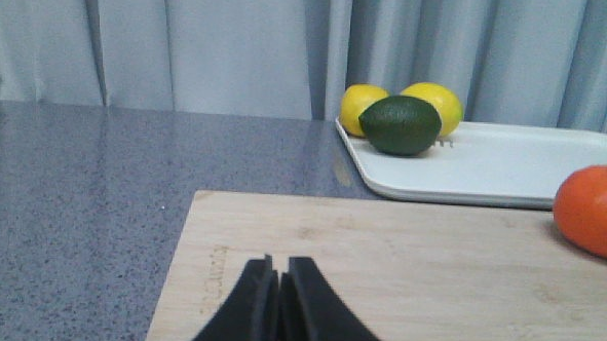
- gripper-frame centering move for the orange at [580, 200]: 19.8 cm right, 6.0 cm down
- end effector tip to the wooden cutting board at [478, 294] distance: 19.7 cm
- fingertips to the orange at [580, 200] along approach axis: 20.4 cm
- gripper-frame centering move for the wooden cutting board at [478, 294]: 11.1 cm right, 8.6 cm down
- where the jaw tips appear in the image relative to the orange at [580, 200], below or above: below
